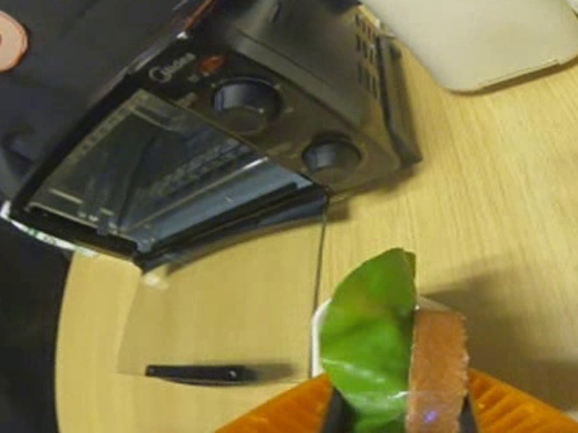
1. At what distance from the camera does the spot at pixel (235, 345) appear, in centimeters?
37.4
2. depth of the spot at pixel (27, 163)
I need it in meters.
1.037
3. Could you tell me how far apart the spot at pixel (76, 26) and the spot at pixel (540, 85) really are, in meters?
0.827
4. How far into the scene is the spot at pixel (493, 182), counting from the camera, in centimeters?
26.4
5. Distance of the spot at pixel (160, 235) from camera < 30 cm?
no
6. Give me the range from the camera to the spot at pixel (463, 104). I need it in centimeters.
31.1
